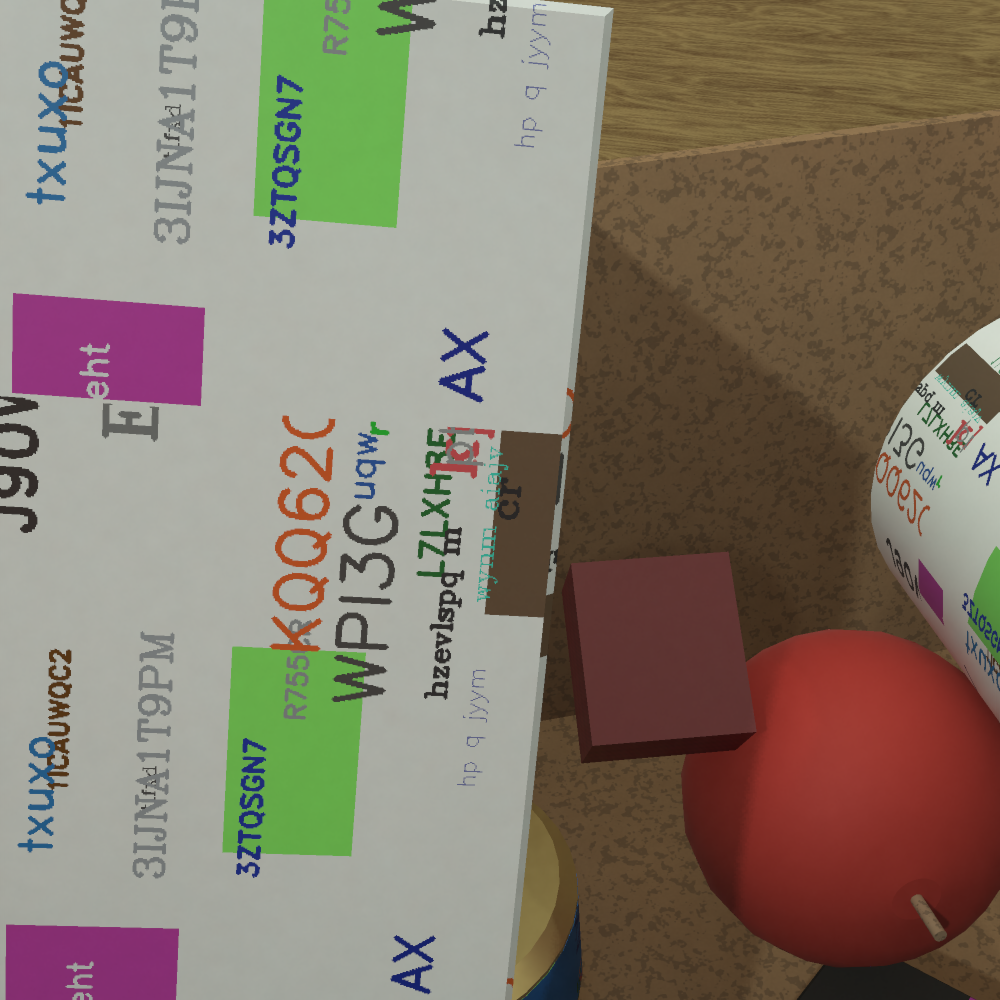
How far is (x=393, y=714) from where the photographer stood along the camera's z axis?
0.130 m

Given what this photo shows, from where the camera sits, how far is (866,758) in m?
0.275

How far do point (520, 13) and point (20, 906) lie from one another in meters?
0.090

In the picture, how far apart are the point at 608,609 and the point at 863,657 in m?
0.055

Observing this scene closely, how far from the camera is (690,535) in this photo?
1.319ft

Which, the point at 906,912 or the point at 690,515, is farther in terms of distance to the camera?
the point at 690,515

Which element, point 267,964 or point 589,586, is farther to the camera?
point 589,586

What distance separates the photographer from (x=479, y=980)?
0.138m

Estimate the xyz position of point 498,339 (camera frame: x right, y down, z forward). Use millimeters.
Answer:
(0, -14, 123)

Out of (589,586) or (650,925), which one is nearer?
(589,586)

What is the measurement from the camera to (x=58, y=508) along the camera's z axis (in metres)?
0.123

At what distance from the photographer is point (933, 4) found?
8.713 feet

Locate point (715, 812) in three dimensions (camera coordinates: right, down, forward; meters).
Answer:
(0.044, 0.063, 0.290)

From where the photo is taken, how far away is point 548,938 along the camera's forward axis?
0.315 meters

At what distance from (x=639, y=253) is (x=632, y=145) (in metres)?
2.856

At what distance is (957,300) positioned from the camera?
0.378m

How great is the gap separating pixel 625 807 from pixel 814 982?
0.308 ft

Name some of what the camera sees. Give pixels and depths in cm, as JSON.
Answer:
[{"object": "block", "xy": [656, 657], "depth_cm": 27.4}]
